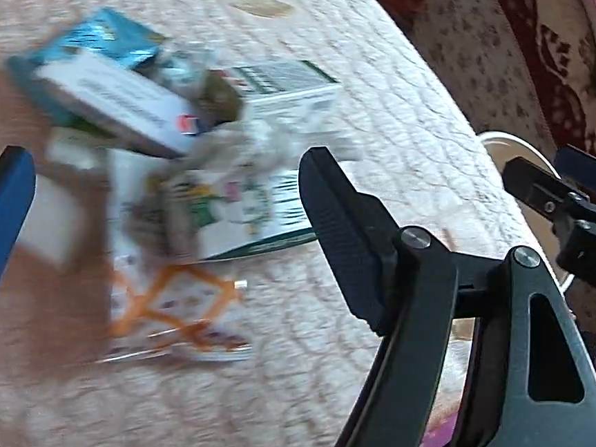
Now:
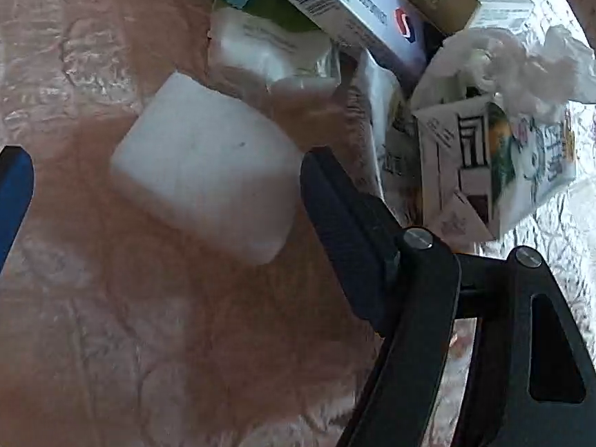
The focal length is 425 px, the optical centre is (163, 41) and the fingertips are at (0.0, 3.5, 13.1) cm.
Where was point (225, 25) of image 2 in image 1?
[55, 138]
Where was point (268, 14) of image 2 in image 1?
[85, 129]
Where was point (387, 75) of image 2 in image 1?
[150, 163]
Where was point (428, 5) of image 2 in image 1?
[219, 107]
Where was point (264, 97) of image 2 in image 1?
[76, 180]
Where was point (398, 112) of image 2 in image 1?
[158, 183]
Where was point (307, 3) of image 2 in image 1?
[101, 122]
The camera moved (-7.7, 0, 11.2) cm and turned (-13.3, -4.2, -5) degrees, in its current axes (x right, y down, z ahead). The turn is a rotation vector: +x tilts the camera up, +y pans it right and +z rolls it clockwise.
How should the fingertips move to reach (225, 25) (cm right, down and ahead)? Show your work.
Same point in image 1: (55, 138)
Lens distortion: small
With the camera's turn undone = (55, 138) rotated by (13.3, 4.2, 5) degrees = (86, 29)
Parallax in x = 86 - 225 = -139 px
Pixels from centre = 86 - 163 = -77 px
Depth = (focal length × move right - pixels from centre × move ahead) / parallax = (425 × (-7.7) - (-77) × 11.2) / (-139) = (-3272.5 - (-862.4)) / (-139) = -2410.1 / (-139) = 17.3 cm
Right of the camera = (x - centre x) × depth / focal length = (225 - 163) × 17.3 / 425 = 2.5 cm
Down from the camera = (y - centre y) × depth / focal length = (25 - 41) × 17.3 / 425 = -0.7 cm
Offset = (right, down, depth) - fingertips = (2.5, -0.7, 17.3) - (0.0, 3.5, 13.1) = (2.5, -4.2, 4.2) cm
If I closed now, would that point be between the fingertips? no
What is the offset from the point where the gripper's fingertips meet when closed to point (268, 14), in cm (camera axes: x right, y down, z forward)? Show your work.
Same point in image 1: (85, 129)
Lens distortion: small
With the camera's turn undone = (85, 129) rotated by (13.3, 4.2, 5) degrees = (115, 23)
Parallax in x = 115 - 268 = -153 px
Pixels from centre = 115 - 163 = -48 px
Depth = (focal length × move right - pixels from centre × move ahead) / parallax = (425 × (-7.7) - (-48) × 11.2) / (-153) = (-3272.5 - (-537.6)) / (-153) = -2734.9 / (-153) = 17.9 cm
Right of the camera = (x - centre x) × depth / focal length = (268 - 163) × 17.9 / 425 = 4.4 cm
Down from the camera = (y - centre y) × depth / focal length = (14 - 41) × 17.9 / 425 = -1.1 cm
Offset = (right, down, depth) - fingertips = (4.4, -1.1, 17.9) - (0.0, 3.5, 13.1) = (4.4, -4.6, 4.8) cm
If I closed now, would that point be between the fingertips? no
